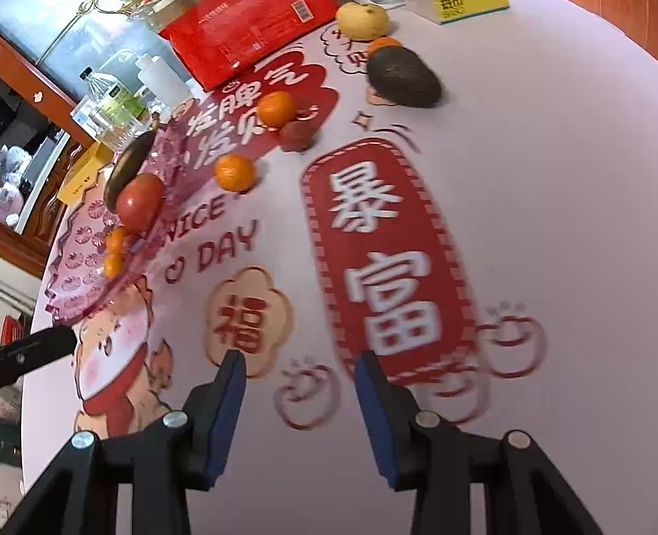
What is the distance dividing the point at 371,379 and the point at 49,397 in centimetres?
50.7

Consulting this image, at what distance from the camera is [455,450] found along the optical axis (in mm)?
63

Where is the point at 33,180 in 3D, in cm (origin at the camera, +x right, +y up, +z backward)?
(-148.0, 46.4, -106.0)

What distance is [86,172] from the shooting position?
53.2 cm

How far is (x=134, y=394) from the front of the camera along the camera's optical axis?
0.817 ft

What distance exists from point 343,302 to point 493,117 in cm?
20.7

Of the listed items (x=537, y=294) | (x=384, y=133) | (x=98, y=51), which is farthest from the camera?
(x=98, y=51)

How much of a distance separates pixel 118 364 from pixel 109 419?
0.06 m

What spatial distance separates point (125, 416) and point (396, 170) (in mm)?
336

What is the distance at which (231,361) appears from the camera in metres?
0.10

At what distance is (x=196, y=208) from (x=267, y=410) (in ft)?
0.77

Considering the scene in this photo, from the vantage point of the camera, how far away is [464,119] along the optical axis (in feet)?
0.80

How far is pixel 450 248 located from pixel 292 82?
1.049 ft

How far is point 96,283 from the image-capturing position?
32.3cm

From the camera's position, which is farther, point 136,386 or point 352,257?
point 136,386

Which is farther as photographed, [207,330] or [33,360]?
[207,330]

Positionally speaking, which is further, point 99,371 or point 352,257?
point 99,371

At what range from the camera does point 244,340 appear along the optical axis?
0.757ft

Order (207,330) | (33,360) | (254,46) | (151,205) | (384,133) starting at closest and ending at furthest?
(33,360)
(207,330)
(384,133)
(151,205)
(254,46)

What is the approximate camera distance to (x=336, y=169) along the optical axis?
0.889 feet

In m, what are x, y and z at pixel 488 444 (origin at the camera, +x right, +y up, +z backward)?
(0.043, -0.045, -0.067)

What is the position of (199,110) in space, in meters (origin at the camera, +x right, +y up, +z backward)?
(-0.210, 0.265, -0.458)

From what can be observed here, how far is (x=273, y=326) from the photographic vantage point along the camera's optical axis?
0.744 ft
